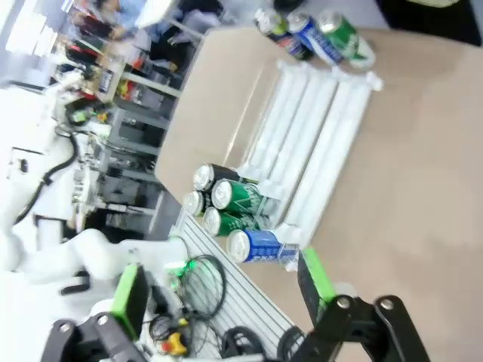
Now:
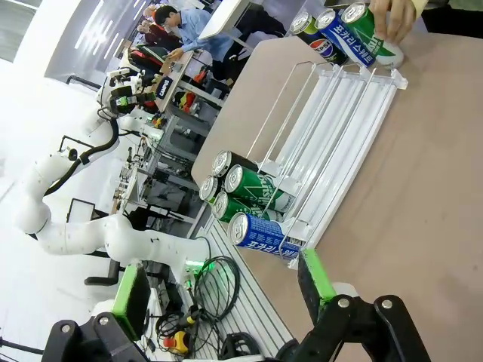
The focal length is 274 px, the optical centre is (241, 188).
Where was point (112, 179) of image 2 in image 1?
[66, 184]
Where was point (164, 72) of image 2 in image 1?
[104, 65]
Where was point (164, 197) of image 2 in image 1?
[119, 192]
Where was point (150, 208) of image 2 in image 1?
[109, 207]
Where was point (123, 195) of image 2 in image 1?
[80, 198]
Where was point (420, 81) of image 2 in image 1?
[394, 82]
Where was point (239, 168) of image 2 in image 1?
[225, 183]
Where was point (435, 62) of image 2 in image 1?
[409, 62]
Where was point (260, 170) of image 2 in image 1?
[242, 177]
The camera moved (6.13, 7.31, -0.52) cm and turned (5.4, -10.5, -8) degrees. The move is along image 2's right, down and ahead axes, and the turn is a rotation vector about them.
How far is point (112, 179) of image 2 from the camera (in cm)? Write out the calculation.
Match in image 1: (66, 184)
Lens distortion: too large to triangulate
Depth ≈ 260.6 cm
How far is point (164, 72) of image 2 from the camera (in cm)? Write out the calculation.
Match in image 1: (104, 65)
Lens distortion: too large to triangulate
Depth ≈ 245.9 cm
